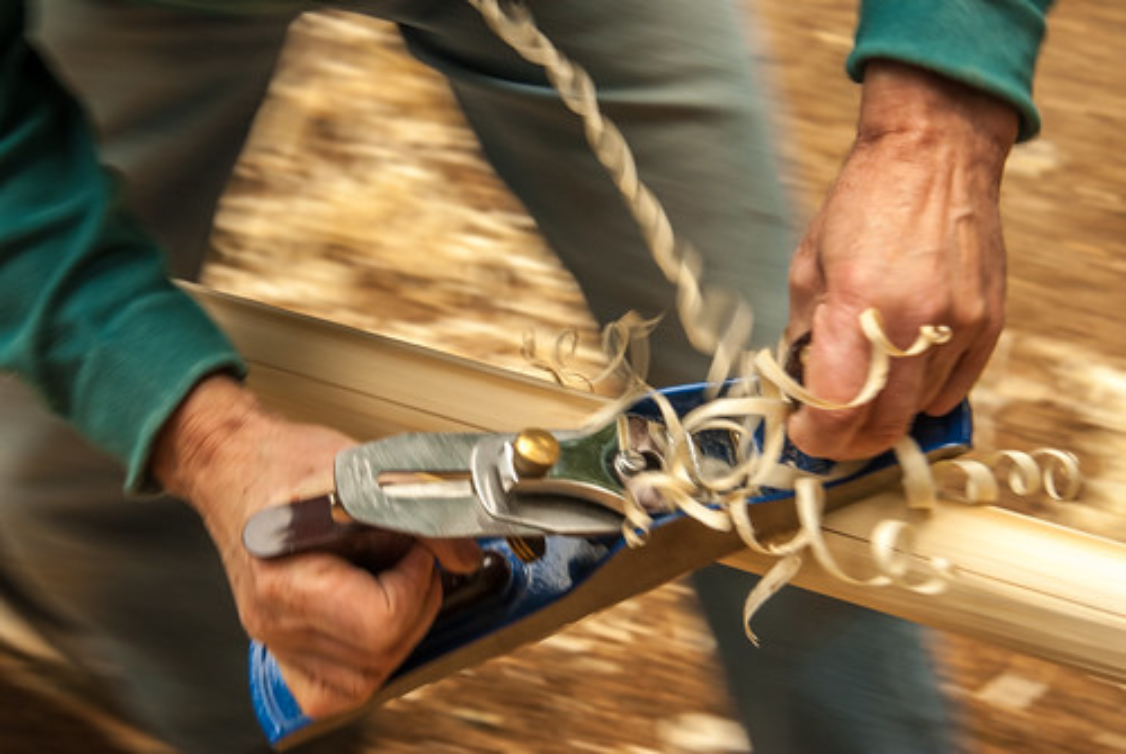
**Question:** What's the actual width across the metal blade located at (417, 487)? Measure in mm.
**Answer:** Approx. 41 millimetres.

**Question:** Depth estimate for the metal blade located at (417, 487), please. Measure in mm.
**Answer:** Approx. 739 millimetres.

